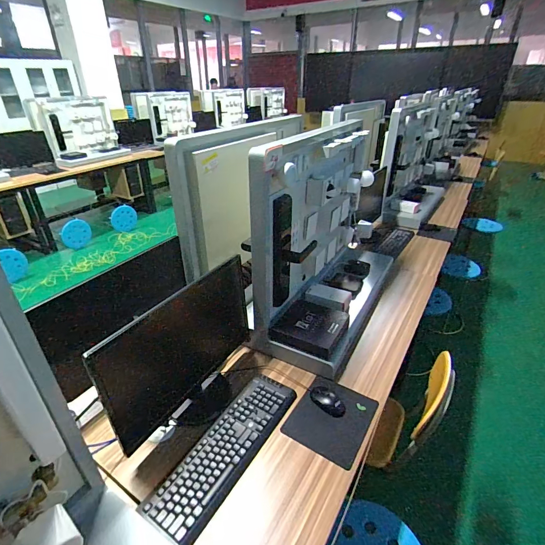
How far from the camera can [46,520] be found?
0.488 m

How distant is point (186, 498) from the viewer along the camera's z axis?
0.722 meters

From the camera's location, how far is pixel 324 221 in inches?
50.61

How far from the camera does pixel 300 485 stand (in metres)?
0.783

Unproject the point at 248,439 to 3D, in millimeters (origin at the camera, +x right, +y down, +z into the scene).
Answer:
(-62, 434, 855)

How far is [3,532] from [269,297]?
0.791 metres

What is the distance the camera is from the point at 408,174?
2559 millimetres

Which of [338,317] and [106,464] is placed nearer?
[106,464]

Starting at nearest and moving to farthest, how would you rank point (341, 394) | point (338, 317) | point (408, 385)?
1. point (341, 394)
2. point (338, 317)
3. point (408, 385)

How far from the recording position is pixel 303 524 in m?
0.711

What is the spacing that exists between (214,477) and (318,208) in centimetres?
87.7

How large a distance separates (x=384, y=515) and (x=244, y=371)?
594 mm

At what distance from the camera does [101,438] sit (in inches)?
35.12

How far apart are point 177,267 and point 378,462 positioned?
1.097 metres

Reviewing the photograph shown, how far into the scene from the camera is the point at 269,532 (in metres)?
0.705

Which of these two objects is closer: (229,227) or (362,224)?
(362,224)

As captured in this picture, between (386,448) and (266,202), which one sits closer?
(266,202)

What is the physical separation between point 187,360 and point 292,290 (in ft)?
1.712

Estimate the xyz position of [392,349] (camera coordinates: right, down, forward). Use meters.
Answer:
(0.429, 0.277, 1.204)

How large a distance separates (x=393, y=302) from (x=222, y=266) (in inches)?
30.91

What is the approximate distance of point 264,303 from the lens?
1.095 meters

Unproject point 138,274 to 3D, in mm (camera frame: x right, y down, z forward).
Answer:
(-416, 8, 1021)

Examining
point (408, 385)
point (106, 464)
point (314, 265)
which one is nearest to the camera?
point (106, 464)
